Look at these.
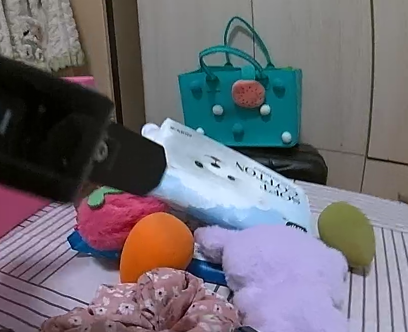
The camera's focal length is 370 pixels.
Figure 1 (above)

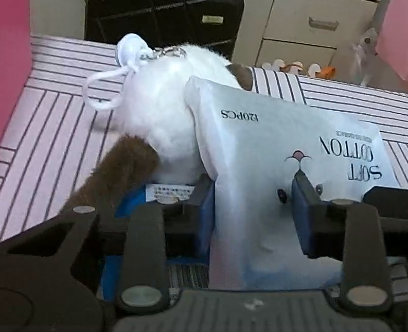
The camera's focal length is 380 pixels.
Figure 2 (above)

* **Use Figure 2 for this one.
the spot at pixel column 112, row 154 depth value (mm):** 166
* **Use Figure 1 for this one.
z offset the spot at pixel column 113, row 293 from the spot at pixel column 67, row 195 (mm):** 98
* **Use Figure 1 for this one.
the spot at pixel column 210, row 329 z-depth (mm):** 135
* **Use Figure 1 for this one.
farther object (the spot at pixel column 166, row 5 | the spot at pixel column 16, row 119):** spot at pixel column 166, row 5
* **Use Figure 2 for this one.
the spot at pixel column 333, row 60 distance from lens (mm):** 1152
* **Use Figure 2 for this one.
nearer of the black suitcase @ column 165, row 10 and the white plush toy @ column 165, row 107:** white plush toy
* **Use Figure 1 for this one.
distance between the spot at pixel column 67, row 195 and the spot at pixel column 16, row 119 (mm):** 19
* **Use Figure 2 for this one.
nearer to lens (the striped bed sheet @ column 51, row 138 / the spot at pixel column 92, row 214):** spot at pixel column 92, row 214
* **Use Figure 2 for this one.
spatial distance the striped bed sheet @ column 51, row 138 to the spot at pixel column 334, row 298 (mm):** 202
